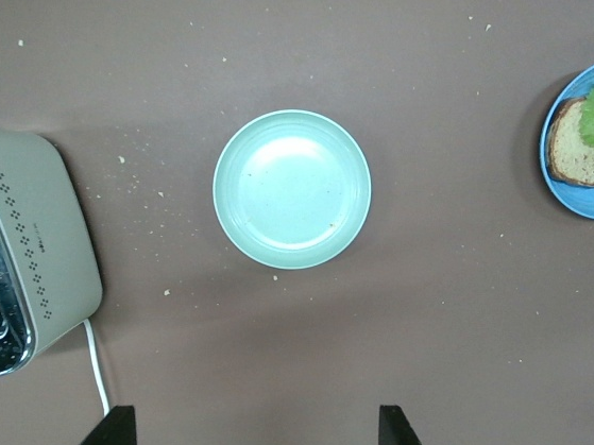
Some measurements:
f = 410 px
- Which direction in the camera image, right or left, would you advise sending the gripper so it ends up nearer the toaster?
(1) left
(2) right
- 1
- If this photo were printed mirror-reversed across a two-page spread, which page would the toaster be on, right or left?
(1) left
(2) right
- 2
